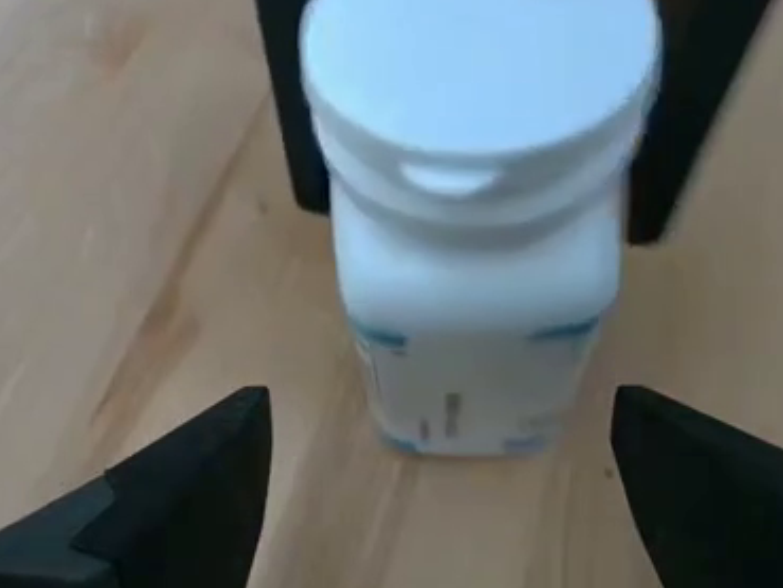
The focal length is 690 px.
What is the separation between the fingertips and the white cap at (x=480, y=39)?
1: 6.0 cm
2: 12.1 cm
3: 24.1 cm
1
